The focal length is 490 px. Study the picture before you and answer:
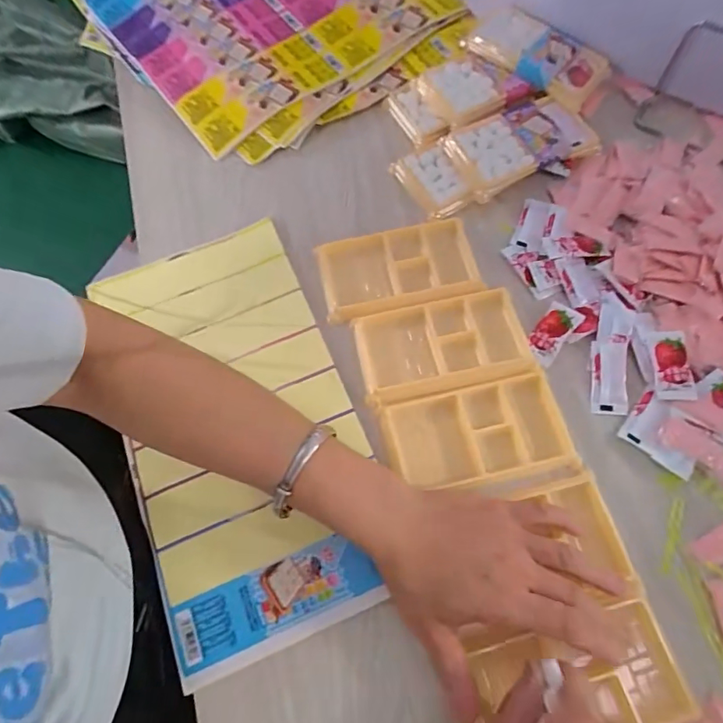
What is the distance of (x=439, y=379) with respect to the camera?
1.244 ft

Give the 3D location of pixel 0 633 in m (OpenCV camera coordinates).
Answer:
(-0.162, 0.122, 0.220)

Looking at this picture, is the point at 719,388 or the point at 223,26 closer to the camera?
the point at 719,388

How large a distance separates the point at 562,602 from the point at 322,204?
38.5 centimetres

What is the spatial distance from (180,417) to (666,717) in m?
0.342

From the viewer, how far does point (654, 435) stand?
36.3cm

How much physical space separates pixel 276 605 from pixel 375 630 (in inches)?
2.72

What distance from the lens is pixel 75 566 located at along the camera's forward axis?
1.004 ft

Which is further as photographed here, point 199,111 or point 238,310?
point 199,111

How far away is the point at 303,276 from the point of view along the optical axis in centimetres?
42.6

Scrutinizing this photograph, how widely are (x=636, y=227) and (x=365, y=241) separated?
24.3 centimetres

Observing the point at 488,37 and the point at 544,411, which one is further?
the point at 488,37

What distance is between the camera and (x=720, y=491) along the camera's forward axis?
13.84 inches

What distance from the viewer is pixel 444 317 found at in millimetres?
411

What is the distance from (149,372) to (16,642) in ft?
0.461

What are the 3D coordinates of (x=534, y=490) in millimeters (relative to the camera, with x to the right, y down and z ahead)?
(123, 92, 347)

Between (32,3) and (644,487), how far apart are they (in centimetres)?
194.7

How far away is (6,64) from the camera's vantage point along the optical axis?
1.421 m

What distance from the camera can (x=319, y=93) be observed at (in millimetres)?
508

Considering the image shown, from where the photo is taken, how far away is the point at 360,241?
43.7 cm

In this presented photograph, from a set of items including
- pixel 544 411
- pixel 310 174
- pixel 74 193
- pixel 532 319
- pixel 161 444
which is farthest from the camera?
pixel 74 193

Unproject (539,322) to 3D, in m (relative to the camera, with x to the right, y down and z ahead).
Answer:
(0.148, -0.033, 0.407)

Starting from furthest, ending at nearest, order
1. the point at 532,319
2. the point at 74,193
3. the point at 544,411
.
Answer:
the point at 74,193 → the point at 532,319 → the point at 544,411
